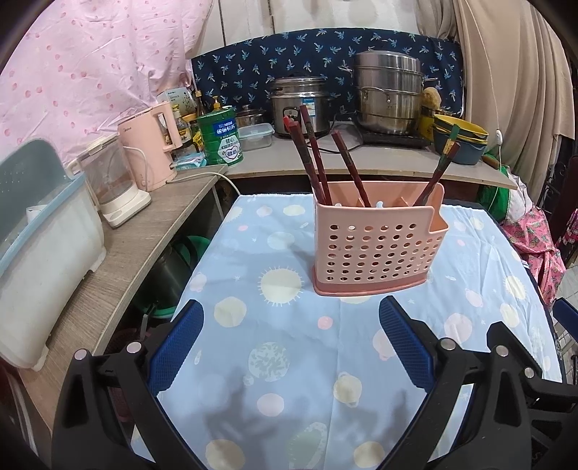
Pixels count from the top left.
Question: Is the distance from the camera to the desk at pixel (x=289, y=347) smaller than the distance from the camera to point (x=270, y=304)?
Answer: yes

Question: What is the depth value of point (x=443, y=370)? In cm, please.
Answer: Depth: 5 cm.

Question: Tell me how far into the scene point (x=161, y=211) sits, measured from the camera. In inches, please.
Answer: The depth is 18 in.

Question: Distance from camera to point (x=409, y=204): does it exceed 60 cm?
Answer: no

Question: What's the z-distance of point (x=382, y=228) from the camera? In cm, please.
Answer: It's 23 cm away.

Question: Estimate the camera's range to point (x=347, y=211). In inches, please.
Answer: Maybe 9 in.

